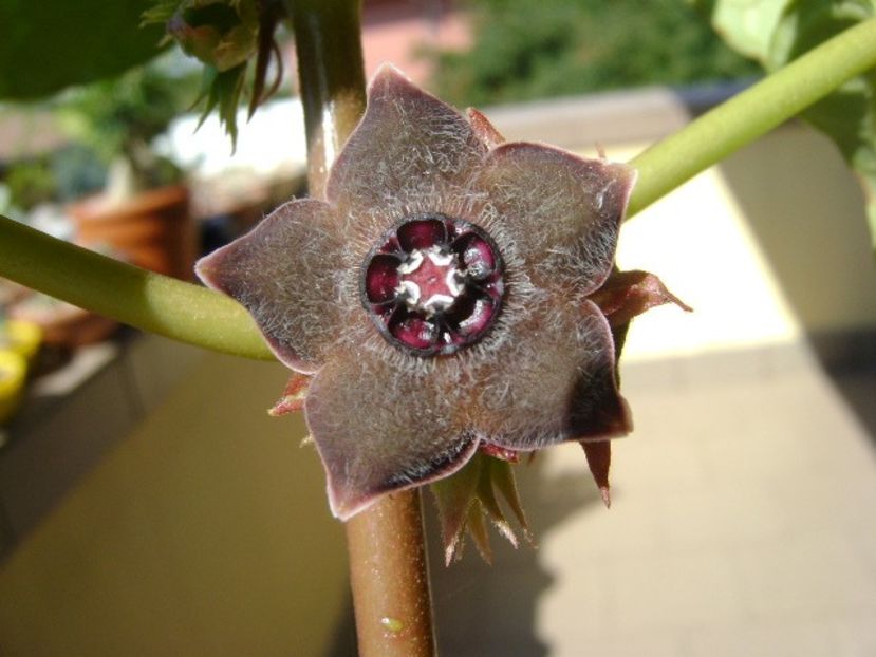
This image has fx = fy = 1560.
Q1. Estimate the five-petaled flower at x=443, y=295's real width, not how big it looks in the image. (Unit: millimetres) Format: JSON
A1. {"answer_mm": 26}

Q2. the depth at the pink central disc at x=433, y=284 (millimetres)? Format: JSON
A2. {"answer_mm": 100}

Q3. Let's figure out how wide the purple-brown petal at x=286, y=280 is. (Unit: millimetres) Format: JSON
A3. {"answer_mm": 10}

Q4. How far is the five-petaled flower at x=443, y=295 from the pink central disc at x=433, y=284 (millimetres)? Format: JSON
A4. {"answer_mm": 1}

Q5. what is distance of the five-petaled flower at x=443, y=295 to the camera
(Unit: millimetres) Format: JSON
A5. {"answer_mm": 99}

